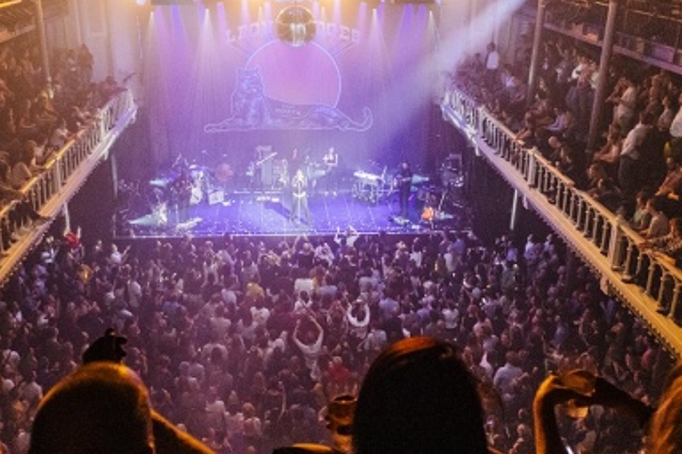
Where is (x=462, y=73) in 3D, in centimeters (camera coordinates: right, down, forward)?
(416, -537, 2336)

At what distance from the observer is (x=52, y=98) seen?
17.4 m

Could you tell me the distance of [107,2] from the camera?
23321 mm

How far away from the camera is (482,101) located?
19930 millimetres

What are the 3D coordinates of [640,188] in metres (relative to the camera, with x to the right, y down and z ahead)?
(5.15, -0.71, 12.15)

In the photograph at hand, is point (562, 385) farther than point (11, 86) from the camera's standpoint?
No

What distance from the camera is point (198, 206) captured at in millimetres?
21801

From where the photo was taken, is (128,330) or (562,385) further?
(128,330)

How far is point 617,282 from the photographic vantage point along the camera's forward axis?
11.3 m

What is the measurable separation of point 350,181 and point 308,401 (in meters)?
15.7

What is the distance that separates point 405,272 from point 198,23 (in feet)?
53.4

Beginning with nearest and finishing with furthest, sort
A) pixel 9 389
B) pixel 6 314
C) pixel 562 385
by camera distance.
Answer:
1. pixel 562 385
2. pixel 9 389
3. pixel 6 314

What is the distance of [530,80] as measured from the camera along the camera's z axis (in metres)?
19.5

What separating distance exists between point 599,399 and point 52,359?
941 cm

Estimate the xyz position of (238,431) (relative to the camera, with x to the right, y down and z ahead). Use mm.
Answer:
(-1411, 2739, 9486)

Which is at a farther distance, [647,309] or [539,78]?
[539,78]

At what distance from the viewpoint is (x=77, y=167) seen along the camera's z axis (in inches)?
633

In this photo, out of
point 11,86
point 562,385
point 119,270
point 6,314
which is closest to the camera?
point 562,385

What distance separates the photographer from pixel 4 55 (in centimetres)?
1681

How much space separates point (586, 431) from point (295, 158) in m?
17.5

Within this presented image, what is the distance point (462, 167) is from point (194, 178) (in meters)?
9.21

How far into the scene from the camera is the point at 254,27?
26187mm

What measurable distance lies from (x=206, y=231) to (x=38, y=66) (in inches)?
272
